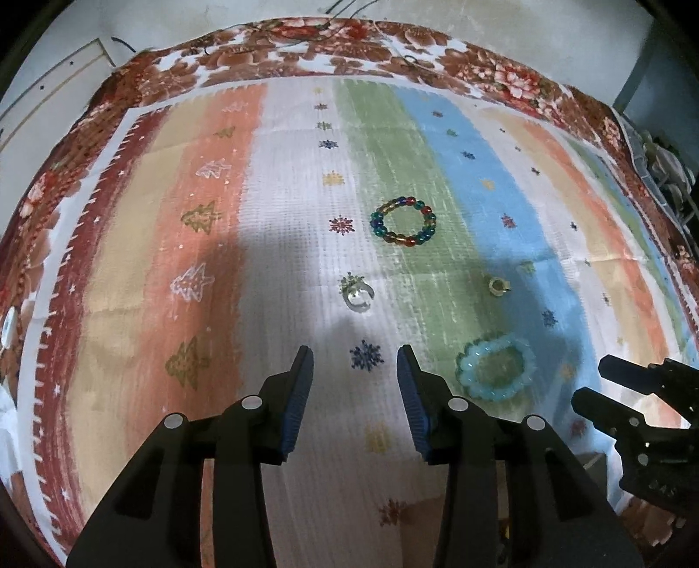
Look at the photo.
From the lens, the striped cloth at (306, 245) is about 219 millimeters away.
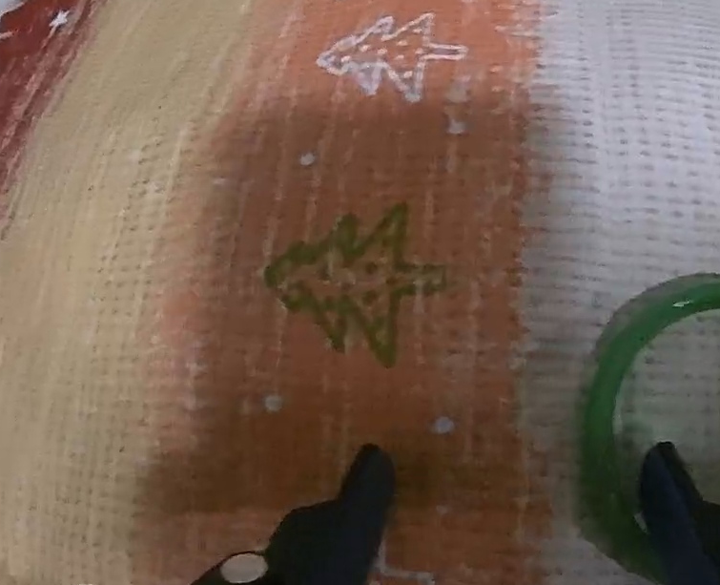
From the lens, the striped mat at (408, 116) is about 154 millimeters away.
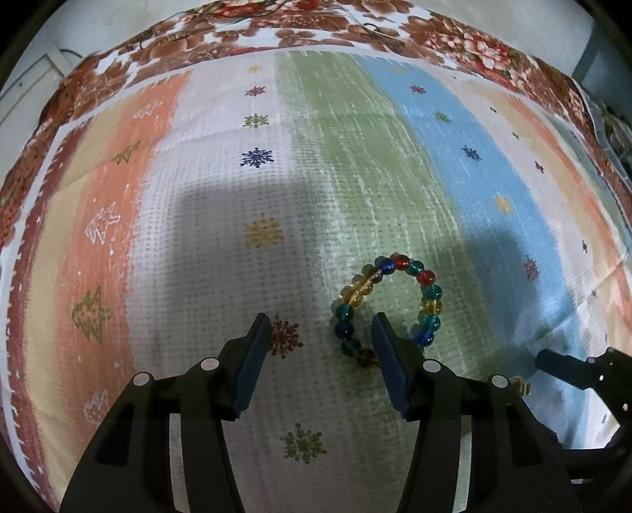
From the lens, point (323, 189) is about 150 millimeters away.
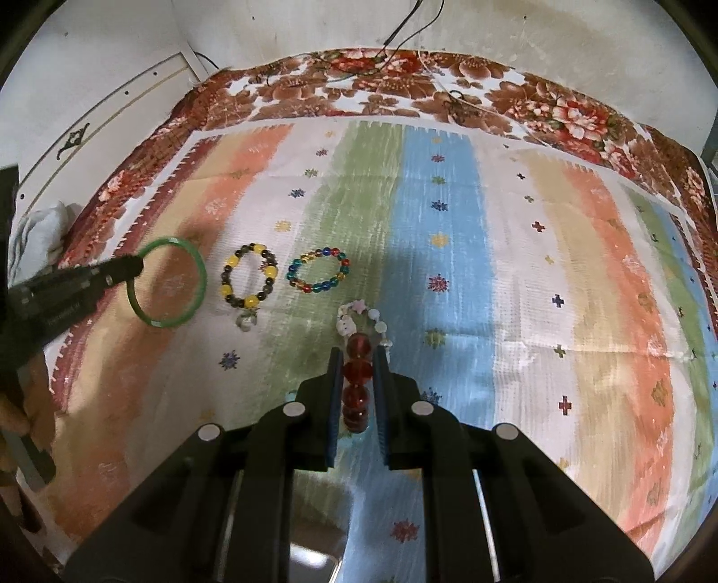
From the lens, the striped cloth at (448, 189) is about 351 millimeters away.
